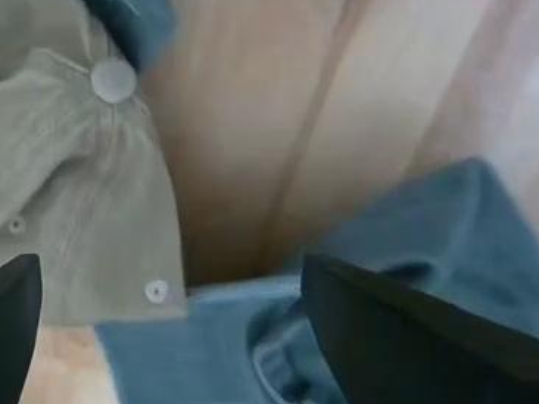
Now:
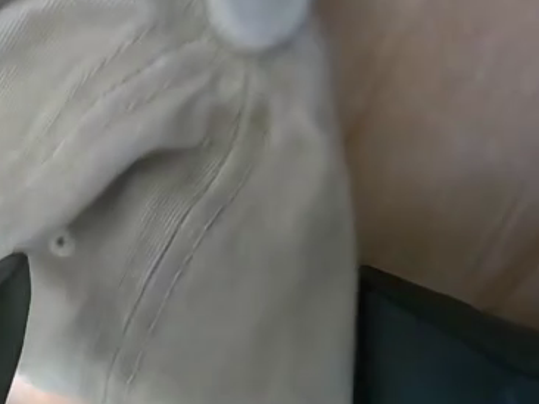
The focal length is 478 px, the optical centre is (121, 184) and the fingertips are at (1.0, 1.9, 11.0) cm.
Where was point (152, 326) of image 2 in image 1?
[78, 252]
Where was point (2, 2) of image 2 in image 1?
out of view
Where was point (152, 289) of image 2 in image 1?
[77, 232]
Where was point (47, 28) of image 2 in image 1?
[8, 99]
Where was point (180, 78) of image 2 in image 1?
[80, 119]
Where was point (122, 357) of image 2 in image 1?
[64, 271]
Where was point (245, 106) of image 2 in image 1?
[113, 130]
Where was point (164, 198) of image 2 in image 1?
[81, 180]
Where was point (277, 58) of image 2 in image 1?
[126, 106]
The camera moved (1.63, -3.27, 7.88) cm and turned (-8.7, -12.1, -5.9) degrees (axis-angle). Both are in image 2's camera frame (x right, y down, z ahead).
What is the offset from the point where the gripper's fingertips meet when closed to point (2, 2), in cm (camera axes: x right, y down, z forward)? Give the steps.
Same point in image 1: out of view, so can't triangulate
Depth ≈ 10.9 cm
Right of the camera = (x − centre x) × depth / focal length = (2 − 121) × 10.9 / 478 = -2.7 cm
Down from the camera = (y − centre y) × depth / focal length = (2 − 184) × 10.9 / 478 = -4.2 cm
Offset = (right, down, depth) − fingertips = (-2.7, -4.2, 10.9) − (1.0, 1.9, 11.0) = (-3.7, -6.1, -0.1) cm
Would closing now pinch that exact spot? no
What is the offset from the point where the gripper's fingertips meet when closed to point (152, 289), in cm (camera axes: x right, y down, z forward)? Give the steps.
Same point in image 1: (77, 232)
Lens distortion: small
Without the rotation = (77, 232) rotated by (8.7, 12.1, 5.9) degrees = (177, 160)
Shift in y = 160 − 289 = -129 px
Pixels from centre = 160 − 184 = -24 px
Depth = (focal length × move down − pixels from centre × move ahead) / shift = (478 × (-3.27) − (-24) × 7.88) / (-129) = (-1563.06 − (-189.12)) / (-129) = -1373.94 / (-129) = 10.7 cm
Right of the camera = (x − centre x) × depth / focal length = (152 − 121) × 10.7 / 478 = 0.7 cm
Down from the camera = (y − centre y) × depth / focal length = (289 − 184) × 10.7 / 478 = 2.4 cm
Offset = (right, down, depth) − fingertips = (0.7, 2.4, 10.7) − (1.0, 1.9, 11.0) = (-0.3, 0.5, -0.3) cm
Would closing now pinch that exact spot? yes
